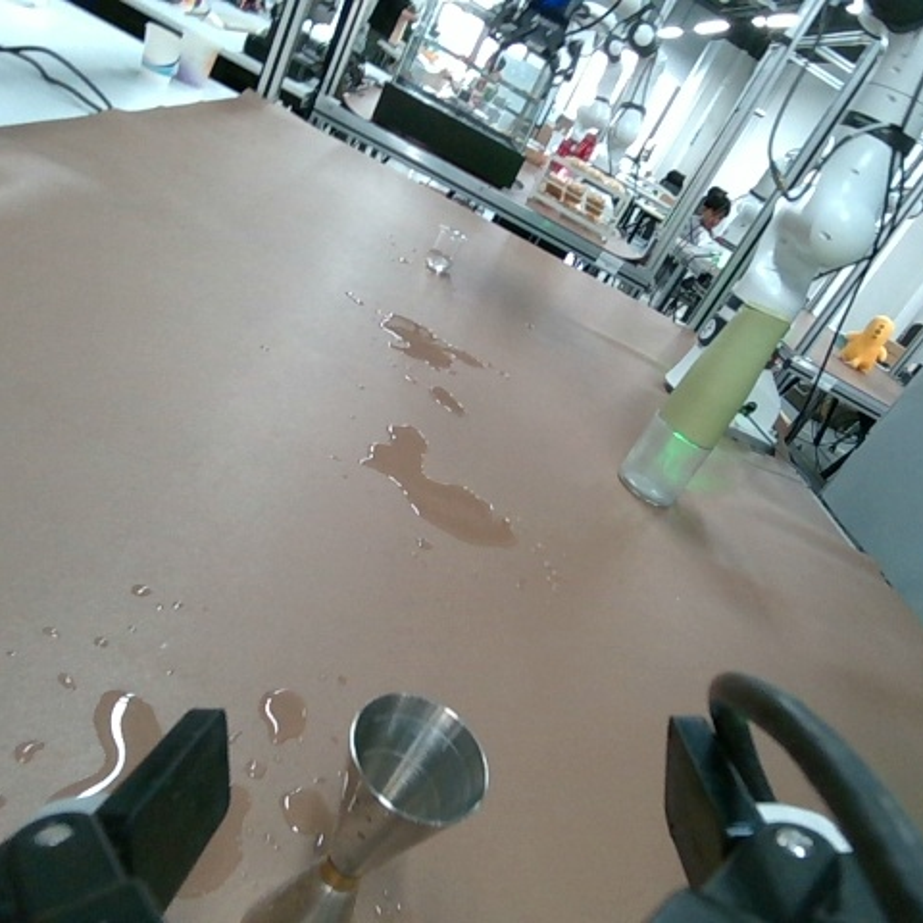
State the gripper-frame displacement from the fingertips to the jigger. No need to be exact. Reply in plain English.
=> Approximately 1 centimetre to the left, 4 centimetres down and 8 centimetres forward.
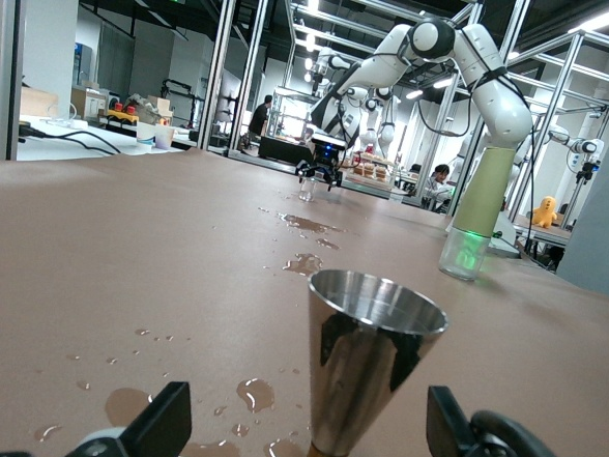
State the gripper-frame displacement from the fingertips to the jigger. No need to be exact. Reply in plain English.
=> Approximately 2 centimetres to the right, 5 centimetres up and 5 centimetres back.
